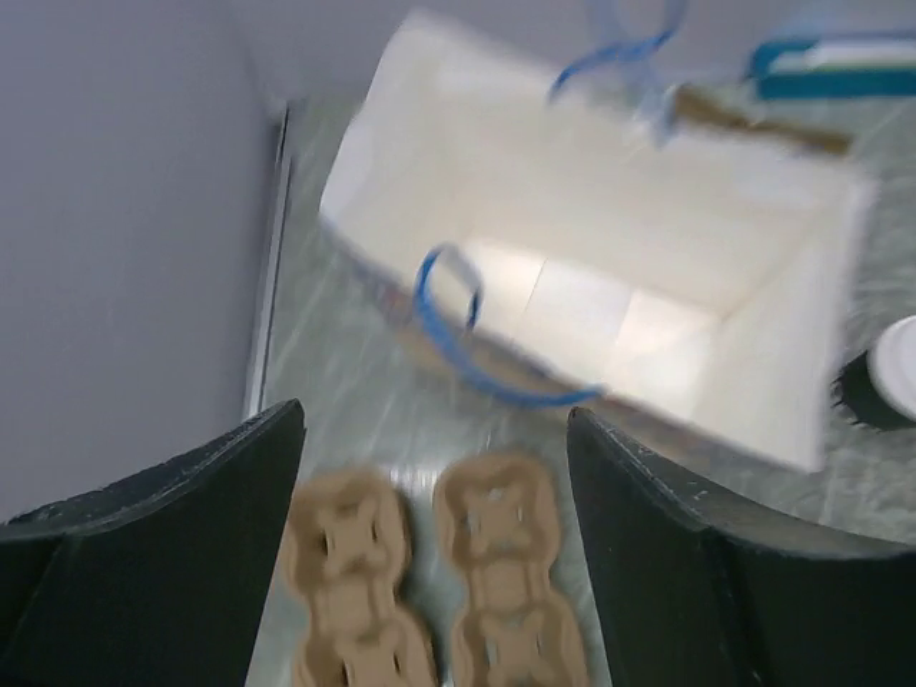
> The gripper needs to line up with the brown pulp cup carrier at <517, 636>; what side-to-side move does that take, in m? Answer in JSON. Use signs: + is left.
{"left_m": -0.056}
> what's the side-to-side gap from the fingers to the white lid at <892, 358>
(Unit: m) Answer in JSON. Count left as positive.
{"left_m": -0.339}
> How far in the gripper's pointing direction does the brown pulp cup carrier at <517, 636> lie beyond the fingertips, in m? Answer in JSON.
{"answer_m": 0.028}
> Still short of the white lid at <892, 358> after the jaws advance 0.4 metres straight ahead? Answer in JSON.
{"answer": false}
